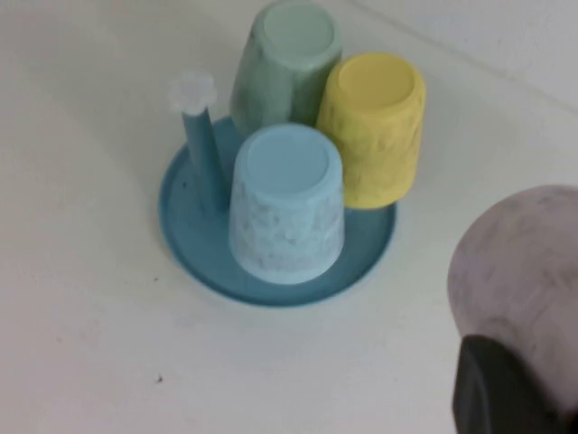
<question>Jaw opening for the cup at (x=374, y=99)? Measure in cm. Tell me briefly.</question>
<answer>For the cup at (x=374, y=99), the width is 6.5 cm.</answer>
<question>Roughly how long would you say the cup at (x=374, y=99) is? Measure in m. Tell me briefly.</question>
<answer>In real life, the cup at (x=374, y=99) is about 0.100 m long.</answer>
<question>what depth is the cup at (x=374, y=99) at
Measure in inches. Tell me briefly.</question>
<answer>The distance from the camera to the cup at (x=374, y=99) is 12.7 in.</answer>
